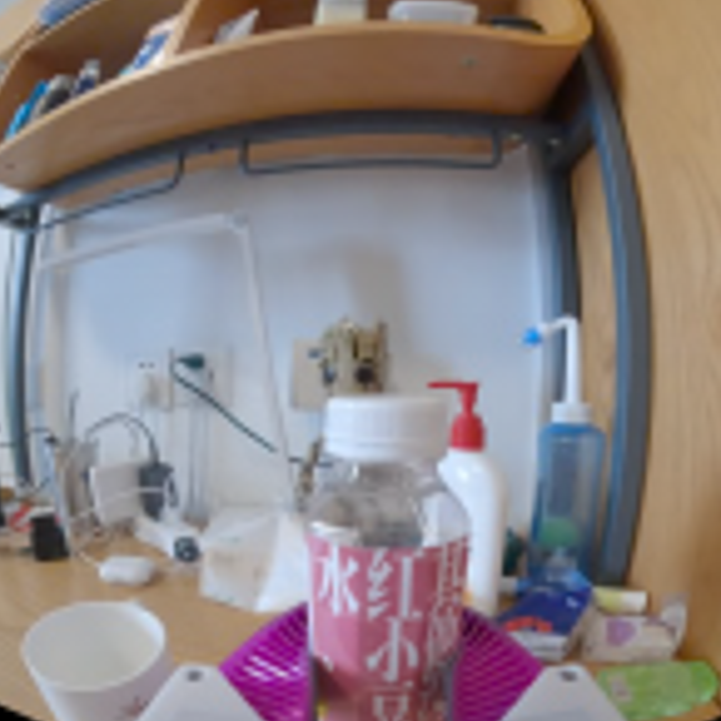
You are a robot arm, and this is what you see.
Find the depth of the spot at pixel column 668, row 474. 281 mm.
How far away does the spot at pixel column 256, row 126 sit from the point where this was shot? 453 mm.
Judge whether the spot at pixel column 131, row 619 lies more than 100 mm away from the camera. Yes.
Can you tell how far the spot at pixel column 221, row 494 is from the camera? 558 mm.
Need to know if the spot at pixel column 186, row 544 is further from the camera than the spot at pixel column 365, row 713. Yes.
Between the spot at pixel column 415, row 216 and the spot at pixel column 186, row 544, what's the distance? 481 mm.
What's the distance from my viewpoint to the spot at pixel column 415, row 216? 554 mm.
How far off is the spot at pixel column 668, row 474 from the spot at pixel column 365, row 713? 314 mm.
